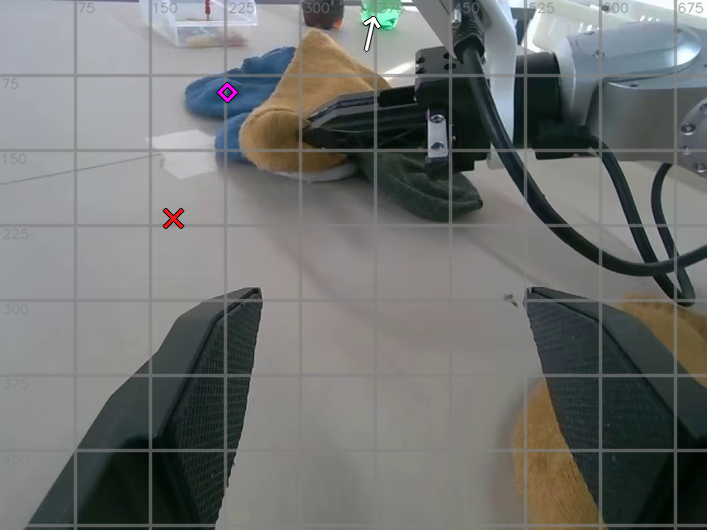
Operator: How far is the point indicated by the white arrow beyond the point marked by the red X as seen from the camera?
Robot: Roughly 43.2 cm
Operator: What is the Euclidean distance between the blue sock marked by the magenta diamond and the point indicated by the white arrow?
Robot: Roughly 42.7 cm
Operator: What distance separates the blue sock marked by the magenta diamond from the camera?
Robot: Roughly 33.6 cm
